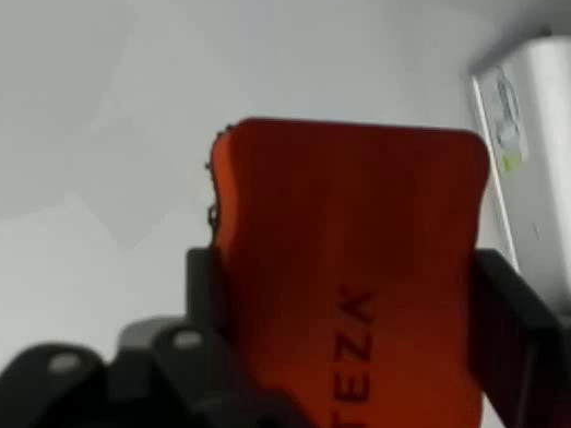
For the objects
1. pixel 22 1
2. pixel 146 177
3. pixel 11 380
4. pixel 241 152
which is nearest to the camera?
pixel 11 380

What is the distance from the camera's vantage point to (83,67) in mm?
273

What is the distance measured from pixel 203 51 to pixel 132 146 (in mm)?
45

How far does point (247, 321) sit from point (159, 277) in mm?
181

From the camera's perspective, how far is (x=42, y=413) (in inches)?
4.03

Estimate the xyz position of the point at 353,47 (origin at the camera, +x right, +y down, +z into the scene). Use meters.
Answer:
(0.024, -0.061, 0.299)

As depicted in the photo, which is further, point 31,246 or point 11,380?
point 31,246

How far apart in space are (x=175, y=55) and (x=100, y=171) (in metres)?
0.054

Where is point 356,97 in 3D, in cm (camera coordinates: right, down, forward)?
(2.6, -4.4, 31.1)

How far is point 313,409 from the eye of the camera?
0.162m

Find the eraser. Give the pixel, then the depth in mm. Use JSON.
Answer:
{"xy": [361, 248], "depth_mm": 163}

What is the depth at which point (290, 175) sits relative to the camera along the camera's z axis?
16.1 cm

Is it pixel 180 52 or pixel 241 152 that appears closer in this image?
pixel 241 152

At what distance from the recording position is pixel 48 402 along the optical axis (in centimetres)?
10.4

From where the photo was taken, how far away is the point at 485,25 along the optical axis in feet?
1.035

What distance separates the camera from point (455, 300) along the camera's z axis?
0.539ft

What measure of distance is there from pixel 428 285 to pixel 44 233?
188 millimetres

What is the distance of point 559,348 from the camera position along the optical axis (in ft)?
0.427
